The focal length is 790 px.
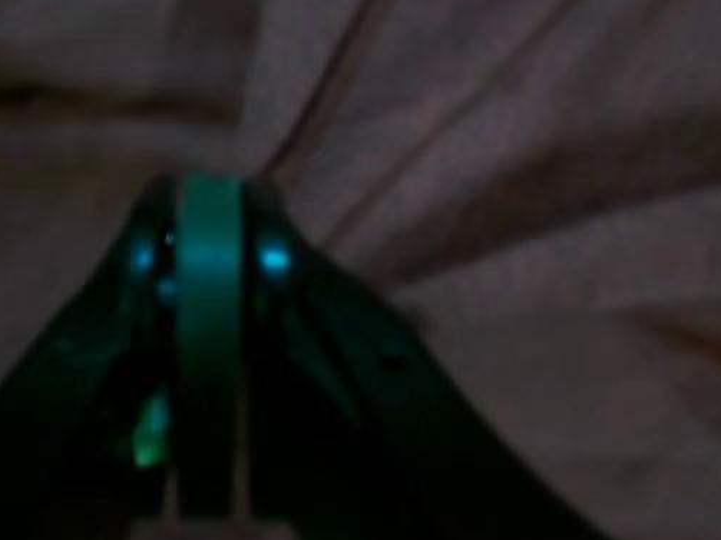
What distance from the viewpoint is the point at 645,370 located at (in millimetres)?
192

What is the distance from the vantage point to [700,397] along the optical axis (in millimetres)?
194

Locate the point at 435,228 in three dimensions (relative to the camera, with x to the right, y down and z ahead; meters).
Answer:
(0.016, -0.009, 0.187)

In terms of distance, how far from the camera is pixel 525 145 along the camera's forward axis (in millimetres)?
186

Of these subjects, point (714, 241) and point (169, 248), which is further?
point (714, 241)

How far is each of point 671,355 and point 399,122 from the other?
0.268 ft

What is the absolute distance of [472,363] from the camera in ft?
0.624

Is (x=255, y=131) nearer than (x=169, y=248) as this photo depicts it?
No

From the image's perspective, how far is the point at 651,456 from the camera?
7.67 inches

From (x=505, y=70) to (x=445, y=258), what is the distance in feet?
0.142

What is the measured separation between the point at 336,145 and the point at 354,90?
1.3 centimetres

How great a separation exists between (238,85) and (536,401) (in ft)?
0.332

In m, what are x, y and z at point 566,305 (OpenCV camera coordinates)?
(0.046, 0.008, 0.190)

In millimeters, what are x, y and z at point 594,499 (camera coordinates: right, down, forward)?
(53, 54, 195)

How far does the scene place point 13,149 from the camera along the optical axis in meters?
0.181

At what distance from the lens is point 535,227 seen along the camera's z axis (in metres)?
0.188

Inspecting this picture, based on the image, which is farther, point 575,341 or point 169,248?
point 575,341

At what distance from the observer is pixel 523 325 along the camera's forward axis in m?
0.190

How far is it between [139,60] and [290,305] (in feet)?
0.378

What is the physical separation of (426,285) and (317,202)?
0.104 feet

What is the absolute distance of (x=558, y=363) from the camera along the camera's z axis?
0.191 metres
